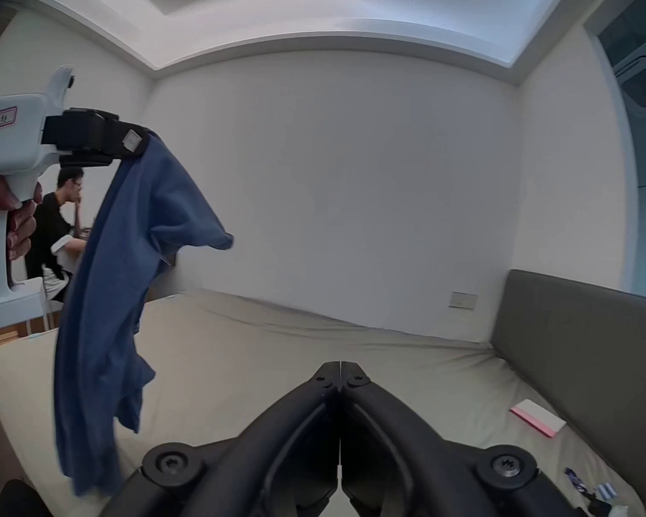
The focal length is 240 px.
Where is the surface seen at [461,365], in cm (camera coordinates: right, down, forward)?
(65.9, 51.8, 97.0)

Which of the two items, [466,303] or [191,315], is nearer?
[191,315]

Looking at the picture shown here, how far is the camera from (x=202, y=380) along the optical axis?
659mm

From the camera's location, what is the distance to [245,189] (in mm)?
1524

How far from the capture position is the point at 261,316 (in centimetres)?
129.1

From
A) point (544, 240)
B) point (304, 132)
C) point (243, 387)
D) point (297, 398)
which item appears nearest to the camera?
point (297, 398)

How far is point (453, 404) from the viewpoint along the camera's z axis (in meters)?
0.671

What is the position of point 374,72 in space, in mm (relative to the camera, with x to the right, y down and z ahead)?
(322, -1256, 1304)

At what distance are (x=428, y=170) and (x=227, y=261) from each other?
4.630 feet

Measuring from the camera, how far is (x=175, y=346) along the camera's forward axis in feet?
2.650

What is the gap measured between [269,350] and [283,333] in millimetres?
198

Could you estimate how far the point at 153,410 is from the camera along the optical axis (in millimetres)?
463

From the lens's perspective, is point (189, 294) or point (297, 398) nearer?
point (297, 398)

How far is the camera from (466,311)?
128.9cm

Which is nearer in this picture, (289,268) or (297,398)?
(297,398)

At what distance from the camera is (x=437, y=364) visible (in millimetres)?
981

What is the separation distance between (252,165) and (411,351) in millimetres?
1470

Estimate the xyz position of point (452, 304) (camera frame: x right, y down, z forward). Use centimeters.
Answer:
(77.4, 27.7, 130.6)

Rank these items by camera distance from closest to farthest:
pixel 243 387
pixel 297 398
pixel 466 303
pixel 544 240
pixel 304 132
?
pixel 297 398 → pixel 243 387 → pixel 544 240 → pixel 466 303 → pixel 304 132

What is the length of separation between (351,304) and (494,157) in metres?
1.308

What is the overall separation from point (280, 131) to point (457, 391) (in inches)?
67.93

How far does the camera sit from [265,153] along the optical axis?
1482mm

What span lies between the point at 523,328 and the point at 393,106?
149.0cm
